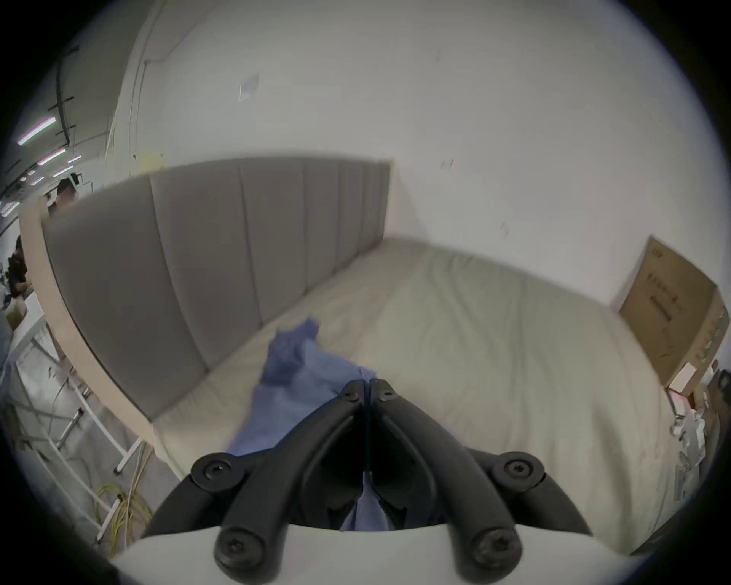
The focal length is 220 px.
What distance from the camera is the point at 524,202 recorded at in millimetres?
757

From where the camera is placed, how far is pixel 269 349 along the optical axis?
411 mm

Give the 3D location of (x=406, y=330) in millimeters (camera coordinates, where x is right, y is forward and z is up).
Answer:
(96, 507, -89)

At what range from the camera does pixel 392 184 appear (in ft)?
3.254

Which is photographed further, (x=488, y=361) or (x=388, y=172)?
(x=388, y=172)

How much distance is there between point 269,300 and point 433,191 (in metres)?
0.873

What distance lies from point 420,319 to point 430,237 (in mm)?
635

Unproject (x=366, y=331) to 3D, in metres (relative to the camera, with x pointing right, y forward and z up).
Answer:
(0.002, 0.496, -0.087)

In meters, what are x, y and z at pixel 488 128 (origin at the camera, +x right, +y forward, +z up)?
(0.540, 0.671, 0.727)

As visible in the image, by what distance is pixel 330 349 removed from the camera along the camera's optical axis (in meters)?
0.439

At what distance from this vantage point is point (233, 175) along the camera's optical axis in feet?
0.914

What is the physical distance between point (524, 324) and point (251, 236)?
0.765 m

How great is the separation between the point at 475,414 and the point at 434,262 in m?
0.671

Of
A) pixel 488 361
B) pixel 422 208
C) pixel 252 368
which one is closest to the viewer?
pixel 252 368

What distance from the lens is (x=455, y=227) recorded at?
0.964 m

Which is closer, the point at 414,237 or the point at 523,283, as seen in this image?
the point at 523,283

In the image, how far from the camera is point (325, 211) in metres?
0.549

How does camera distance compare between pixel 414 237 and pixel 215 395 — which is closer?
pixel 215 395

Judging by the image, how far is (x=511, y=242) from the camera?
871 millimetres

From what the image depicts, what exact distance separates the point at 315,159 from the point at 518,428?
2.354 ft

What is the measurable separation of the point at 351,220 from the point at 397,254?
0.299 metres

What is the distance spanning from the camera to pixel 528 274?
2.924 feet

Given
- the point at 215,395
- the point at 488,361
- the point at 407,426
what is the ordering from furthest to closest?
the point at 488,361 > the point at 215,395 > the point at 407,426
